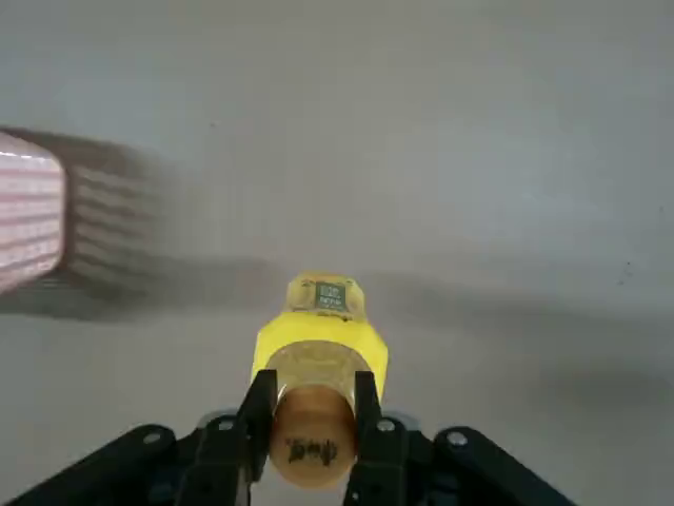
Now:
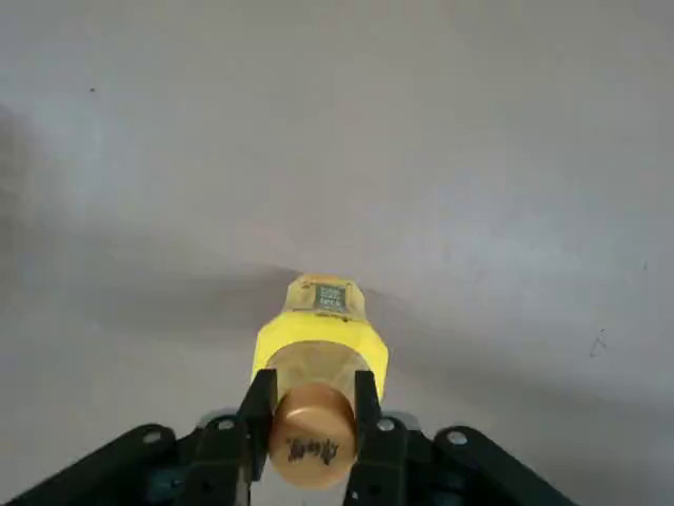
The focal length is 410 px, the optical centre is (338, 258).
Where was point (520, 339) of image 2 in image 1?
[562, 279]
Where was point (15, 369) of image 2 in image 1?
[184, 348]
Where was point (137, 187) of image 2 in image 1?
[255, 199]
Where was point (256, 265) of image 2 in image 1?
[354, 247]
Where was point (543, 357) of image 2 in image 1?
[581, 291]
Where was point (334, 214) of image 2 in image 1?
[410, 200]
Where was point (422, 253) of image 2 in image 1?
[481, 222]
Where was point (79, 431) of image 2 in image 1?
[237, 388]
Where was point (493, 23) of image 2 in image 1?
[524, 23]
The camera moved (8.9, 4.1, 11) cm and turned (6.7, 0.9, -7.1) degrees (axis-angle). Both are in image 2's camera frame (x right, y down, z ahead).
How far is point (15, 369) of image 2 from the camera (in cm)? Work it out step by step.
Same point in image 1: (184, 348)
Lens distortion: small
With the camera's turn undone = (184, 348) rotated by (-6.7, -0.9, 7.1) degrees = (158, 379)
Shift in x = 158 - 15 = 143 px
Pixels from centre = 158 - 338 = -180 px
Depth = (focal length * move right - pixels from centre * move ahead) / shift = (410 * 8.9 - (-180) * 11) / 143 = (3649 - (-1980)) / 143 = 5629 / 143 = 39.4 cm
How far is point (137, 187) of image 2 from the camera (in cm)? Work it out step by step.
Same point in image 1: (255, 199)
Lens distortion: small
With the camera's turn undone = (255, 199) rotated by (-6.7, -0.9, 7.1) degrees = (254, 237)
Shift in x = 254 - 137 = 117 px
Pixels from centre = 254 - 338 = -84 px
Depth = (focal length * move right - pixels from centre * move ahead) / shift = (410 * 8.9 - (-84) * 11) / 117 = (3649 - (-924)) / 117 = 4573 / 117 = 39.1 cm
